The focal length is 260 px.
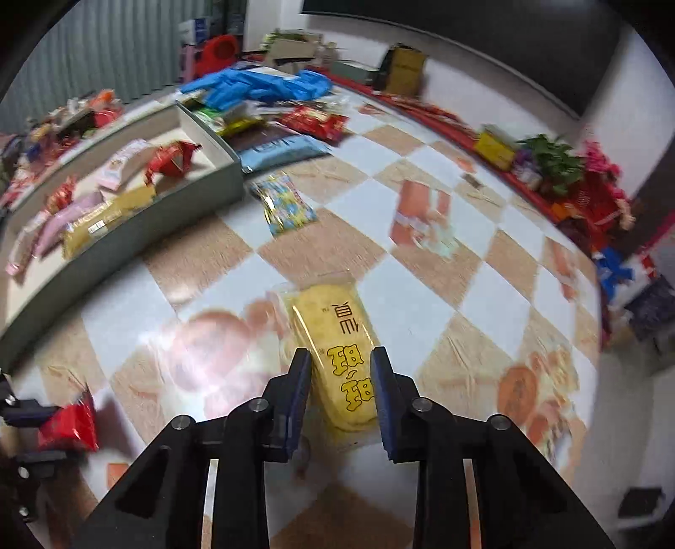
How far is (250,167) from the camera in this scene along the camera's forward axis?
191 mm

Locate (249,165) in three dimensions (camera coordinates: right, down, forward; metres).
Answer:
(-0.076, -0.103, 0.190)

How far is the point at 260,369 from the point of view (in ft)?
0.409

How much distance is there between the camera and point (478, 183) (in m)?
0.263

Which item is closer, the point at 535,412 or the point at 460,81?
the point at 535,412

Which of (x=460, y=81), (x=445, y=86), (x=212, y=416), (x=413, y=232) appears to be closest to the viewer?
(x=212, y=416)

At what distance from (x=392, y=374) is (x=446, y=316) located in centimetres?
8.5

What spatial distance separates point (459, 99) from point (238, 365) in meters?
1.521

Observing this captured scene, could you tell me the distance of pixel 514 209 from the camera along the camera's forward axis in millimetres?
253

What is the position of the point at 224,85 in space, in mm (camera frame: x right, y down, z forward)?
(-155, -271, 243)

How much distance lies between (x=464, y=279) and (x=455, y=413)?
9.8 centimetres

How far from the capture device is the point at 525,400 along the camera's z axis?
0.448 ft

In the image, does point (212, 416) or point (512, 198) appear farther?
point (512, 198)

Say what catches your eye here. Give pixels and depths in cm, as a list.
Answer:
- yellow packet [338, 359]: 11.7 cm
- table [485, 292]: 17.9 cm

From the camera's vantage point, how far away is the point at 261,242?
0.165 m

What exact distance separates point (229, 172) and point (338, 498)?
205 mm

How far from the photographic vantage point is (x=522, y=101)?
766 mm

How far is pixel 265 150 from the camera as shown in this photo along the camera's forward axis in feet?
0.652
